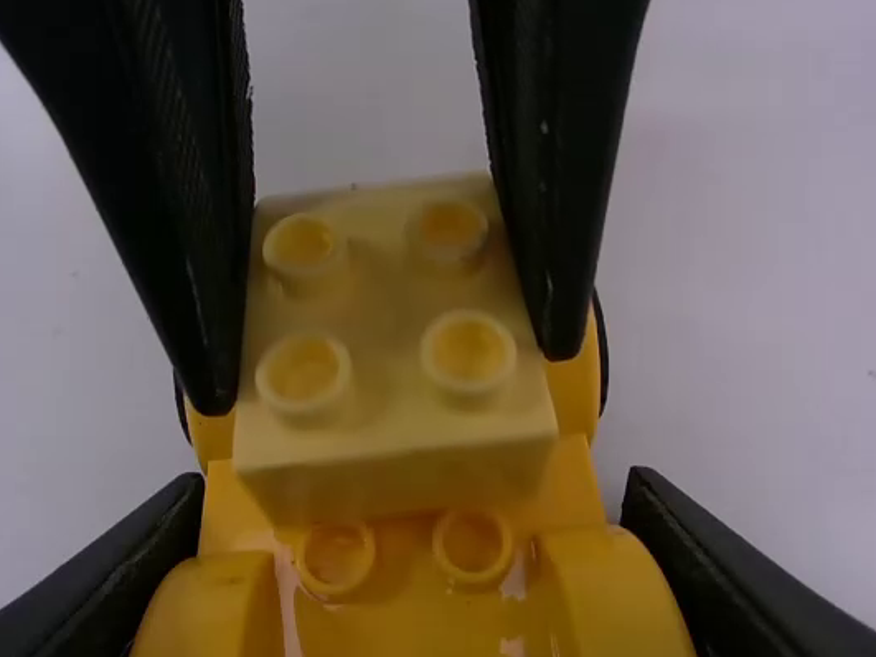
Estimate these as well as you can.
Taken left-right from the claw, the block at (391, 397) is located 0.003 meters to the left.
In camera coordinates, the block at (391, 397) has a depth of 0.071 meters.
